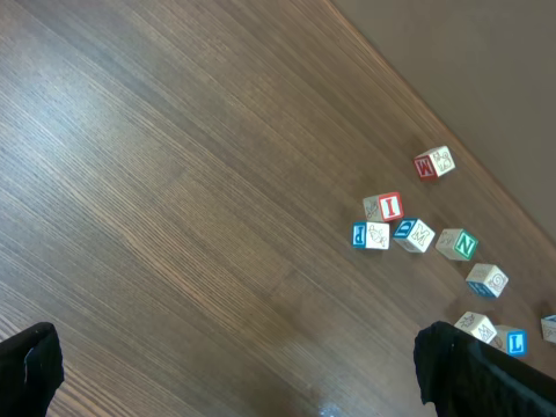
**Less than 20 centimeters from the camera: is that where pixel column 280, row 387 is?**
no

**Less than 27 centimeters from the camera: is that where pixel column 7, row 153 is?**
no

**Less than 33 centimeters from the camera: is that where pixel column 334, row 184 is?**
no

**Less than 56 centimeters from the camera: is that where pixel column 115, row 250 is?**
yes

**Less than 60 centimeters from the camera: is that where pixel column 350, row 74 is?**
yes

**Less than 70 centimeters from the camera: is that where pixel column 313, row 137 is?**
yes

